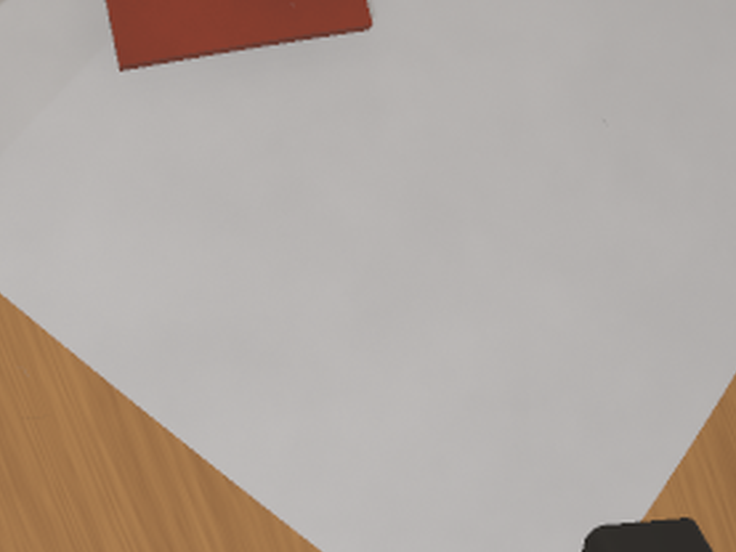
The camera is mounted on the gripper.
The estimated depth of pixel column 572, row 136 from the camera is 386 mm.
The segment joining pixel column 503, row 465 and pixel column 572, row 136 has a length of 120 mm.
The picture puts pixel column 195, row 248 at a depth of 349 mm.
